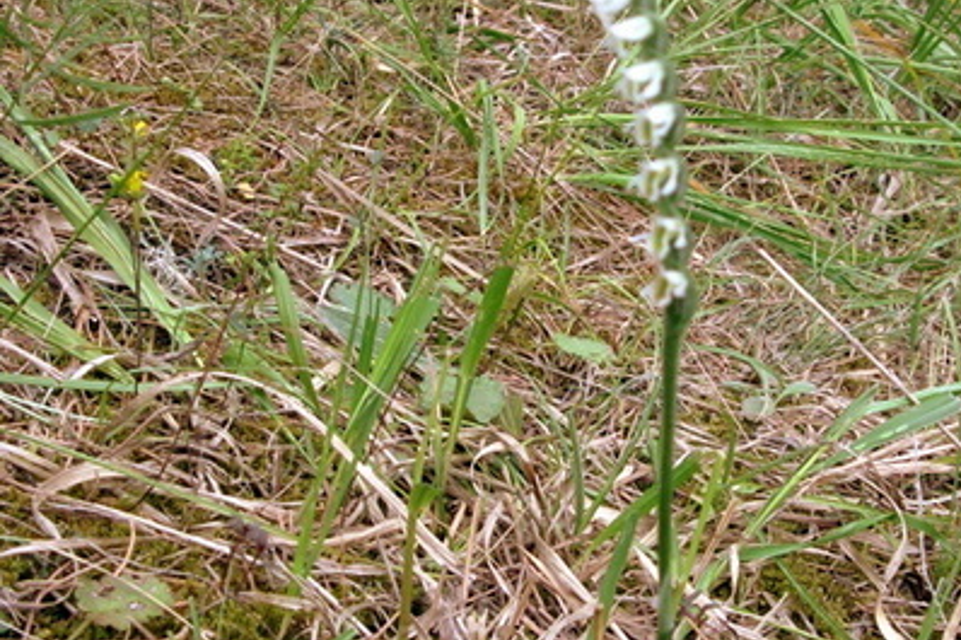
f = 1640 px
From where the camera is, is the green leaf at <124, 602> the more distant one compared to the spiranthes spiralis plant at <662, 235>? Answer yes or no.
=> yes
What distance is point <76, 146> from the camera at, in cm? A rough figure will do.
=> I'd estimate 42 centimetres.
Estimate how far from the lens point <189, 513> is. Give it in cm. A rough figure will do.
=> I'd estimate 35 centimetres.
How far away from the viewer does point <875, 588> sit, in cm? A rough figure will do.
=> 38 centimetres, roughly.
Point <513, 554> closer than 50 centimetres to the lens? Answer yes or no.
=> yes
